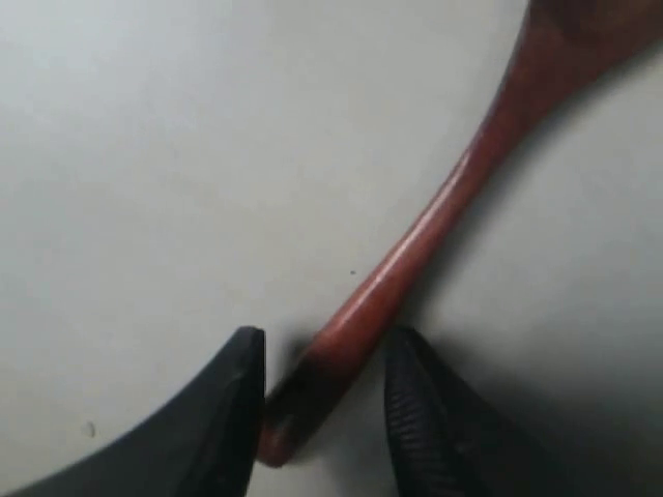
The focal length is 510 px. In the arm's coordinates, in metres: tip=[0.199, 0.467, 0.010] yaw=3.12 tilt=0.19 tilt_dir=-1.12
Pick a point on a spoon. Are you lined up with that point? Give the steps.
Spoon: at (414, 250)
Going straight down, the gripper lands at: (327, 363)
Offset right in the image: about 0.019 m
Offset up in the image: about 0.028 m
Image right, in the arm's axes = (cos(yaw), sin(yaw)) = (cos(3.12), sin(3.12)) = (-1.000, 0.022)
Image up, in the arm's axes = (-sin(yaw), cos(yaw)) = (-0.022, -1.000)
Move = offset right * image right + offset up * image up = 0.019 * (-1.000, 0.022) + 0.028 * (-0.022, -1.000) = (-0.020, -0.028) m
Goal = tip + move = (0.199, 0.467) + (-0.020, -0.028) = (0.179, 0.439) m
Length of the move = sqrt((-0.020)^2 + (-0.028)^2) = 0.034 m
Lined up (within 0.02 m)? 0.034 >= 0.02, so no
